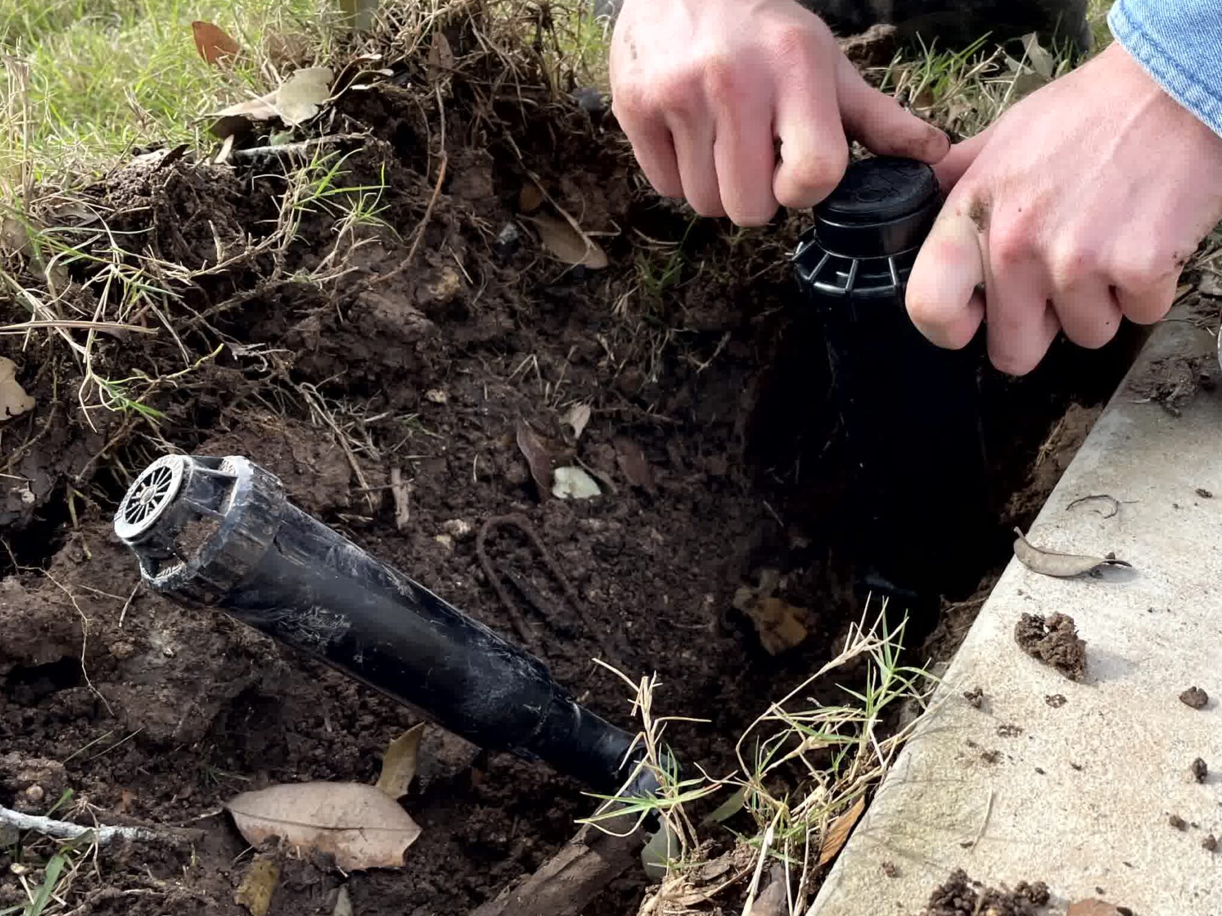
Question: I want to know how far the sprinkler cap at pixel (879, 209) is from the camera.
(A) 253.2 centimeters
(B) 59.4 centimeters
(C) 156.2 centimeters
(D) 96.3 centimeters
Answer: B

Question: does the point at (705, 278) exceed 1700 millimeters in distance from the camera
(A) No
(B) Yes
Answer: A

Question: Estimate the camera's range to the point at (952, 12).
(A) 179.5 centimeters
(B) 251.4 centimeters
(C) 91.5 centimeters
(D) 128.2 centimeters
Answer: C

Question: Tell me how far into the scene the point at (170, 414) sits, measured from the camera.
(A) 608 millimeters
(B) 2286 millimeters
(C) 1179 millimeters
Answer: A

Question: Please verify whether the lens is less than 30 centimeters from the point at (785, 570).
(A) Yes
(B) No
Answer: B

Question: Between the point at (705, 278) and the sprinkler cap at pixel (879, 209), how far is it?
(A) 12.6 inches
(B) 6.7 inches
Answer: B

